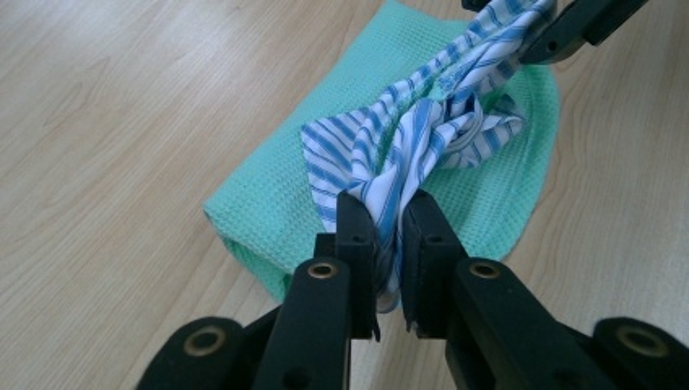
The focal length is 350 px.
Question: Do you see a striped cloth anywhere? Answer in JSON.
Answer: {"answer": true}

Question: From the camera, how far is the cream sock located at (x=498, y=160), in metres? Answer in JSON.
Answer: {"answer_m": null}

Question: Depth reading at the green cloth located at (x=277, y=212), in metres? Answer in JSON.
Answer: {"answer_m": 0.161}

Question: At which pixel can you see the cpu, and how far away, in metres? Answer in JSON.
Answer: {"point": null, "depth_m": null}

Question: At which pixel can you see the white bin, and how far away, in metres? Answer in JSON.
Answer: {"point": null, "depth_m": null}

